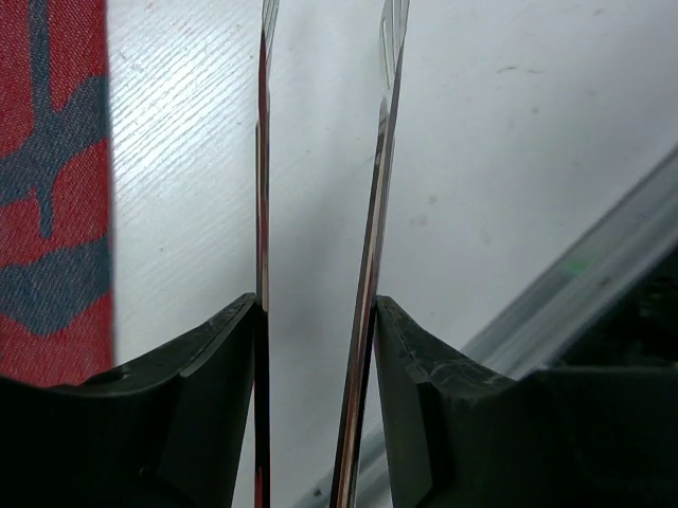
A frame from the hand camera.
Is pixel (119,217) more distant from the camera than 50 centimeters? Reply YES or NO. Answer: NO
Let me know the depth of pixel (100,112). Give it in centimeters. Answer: It's 21.7 centimeters away.
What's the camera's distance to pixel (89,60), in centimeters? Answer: I'd estimate 21.2 centimeters.
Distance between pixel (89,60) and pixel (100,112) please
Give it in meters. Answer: About 0.026 meters apart.
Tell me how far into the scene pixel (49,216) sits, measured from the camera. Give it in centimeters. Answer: Around 21.6 centimeters.
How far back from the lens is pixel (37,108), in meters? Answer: Roughly 0.208 meters from the viewpoint.
